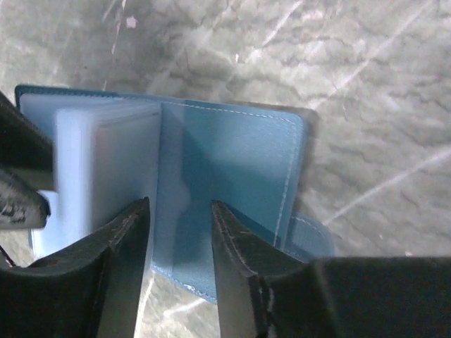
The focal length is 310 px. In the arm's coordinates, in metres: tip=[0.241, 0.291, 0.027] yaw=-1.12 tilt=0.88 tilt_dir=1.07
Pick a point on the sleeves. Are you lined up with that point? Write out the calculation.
Sleeves: at (99, 155)
Spot straight below the gripper: (193, 200)
Gap right in the image ≈ -0.010 m
Gap up in the image ≈ 0.028 m
Image right, in the arm's axes = (cos(yaw), sin(yaw)) = (cos(-1.12), sin(-1.12)) = (0.436, -0.900)
Image up, in the arm's axes = (-sin(yaw), cos(yaw)) = (0.900, 0.436)
Move = gap right * image right + gap up * image up = -0.010 * (0.436, -0.900) + 0.028 * (0.900, 0.436) = (0.021, 0.021) m
Goal = tip + move = (0.241, 0.291) + (0.021, 0.021) = (0.262, 0.312) m
Length of the move = sqrt(0.021^2 + 0.021^2) = 0.030 m
Lined up (within 0.02 m)? 0.030 >= 0.02, so no
